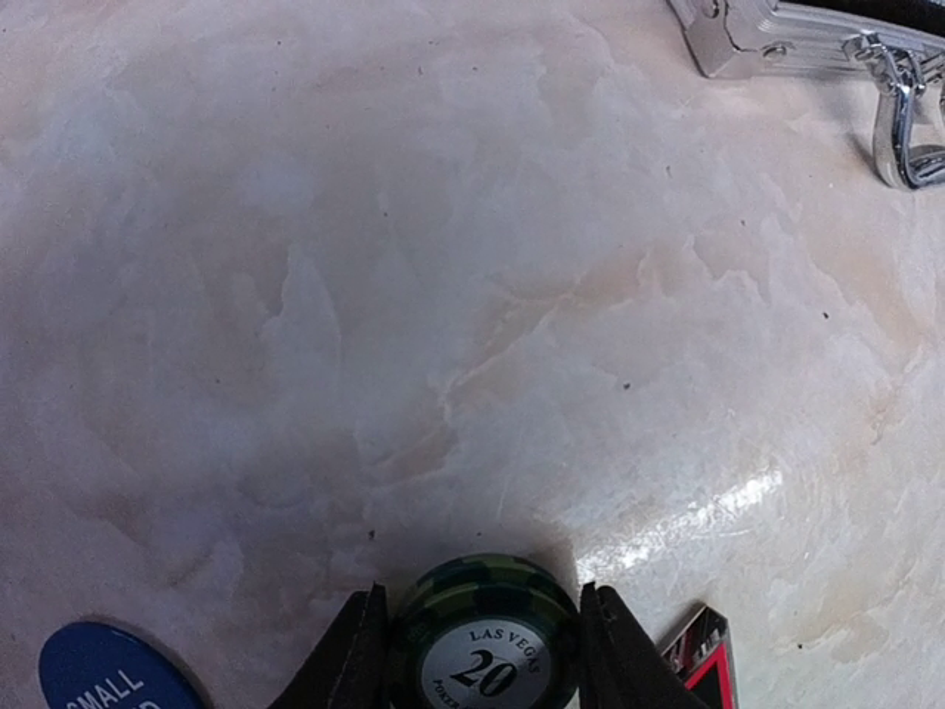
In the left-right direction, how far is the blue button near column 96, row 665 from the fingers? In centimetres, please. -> 8.9 to the left
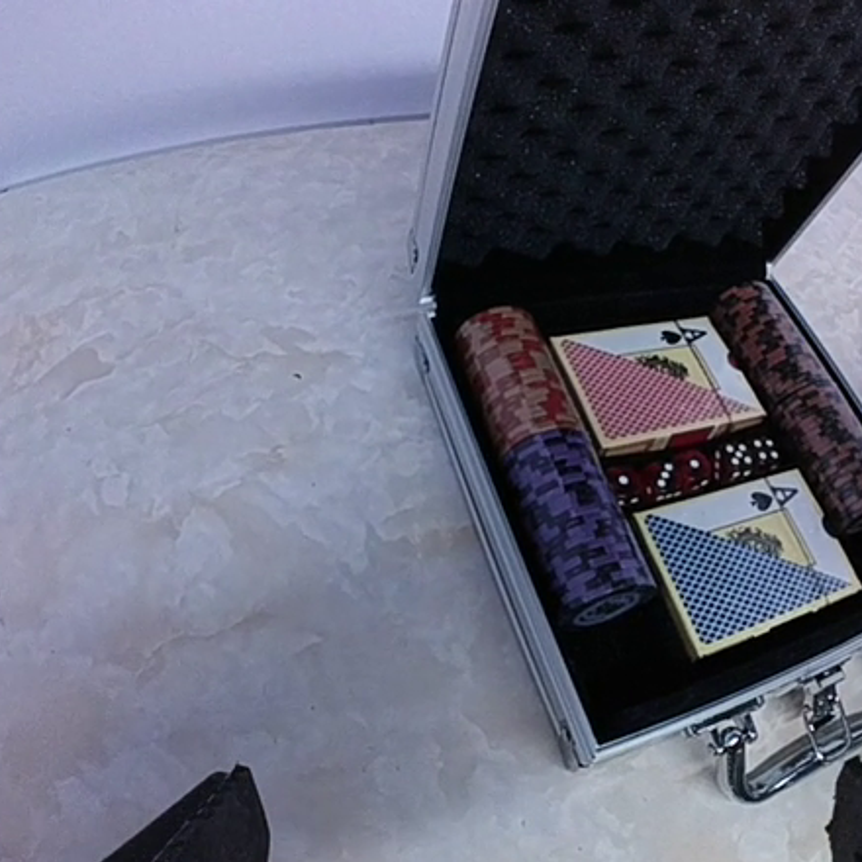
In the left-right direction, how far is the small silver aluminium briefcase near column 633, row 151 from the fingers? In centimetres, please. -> 4.1 to the right
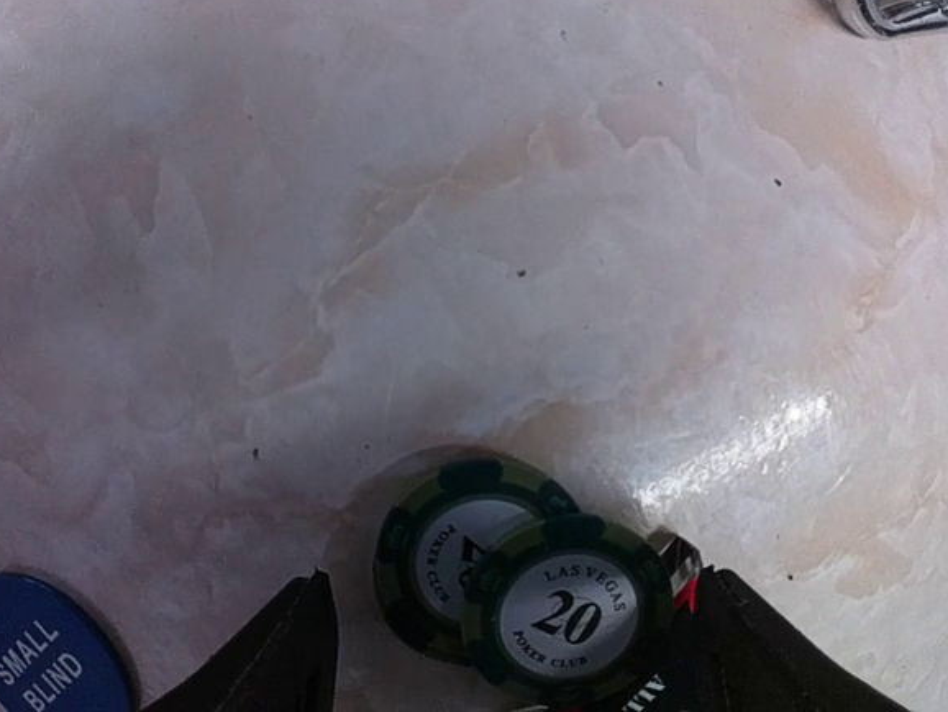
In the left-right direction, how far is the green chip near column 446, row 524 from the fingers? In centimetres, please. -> 1.1 to the left
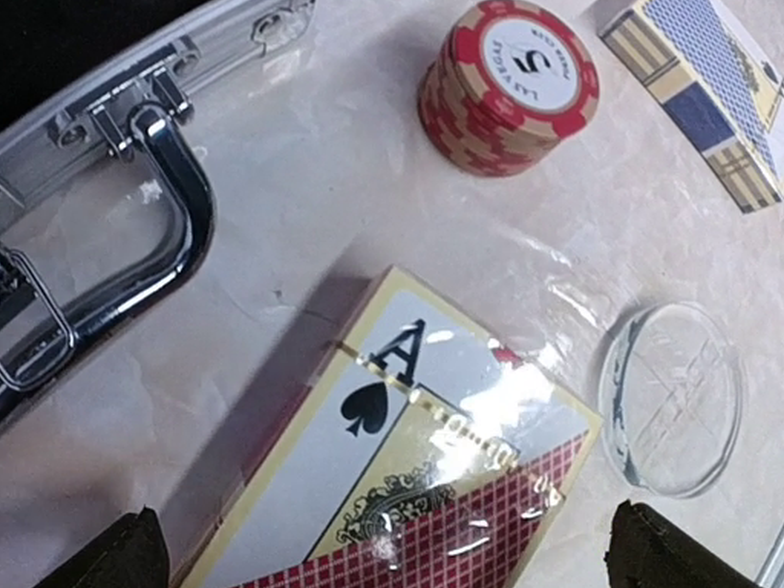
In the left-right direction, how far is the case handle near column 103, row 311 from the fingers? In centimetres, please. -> 6.0 to the left
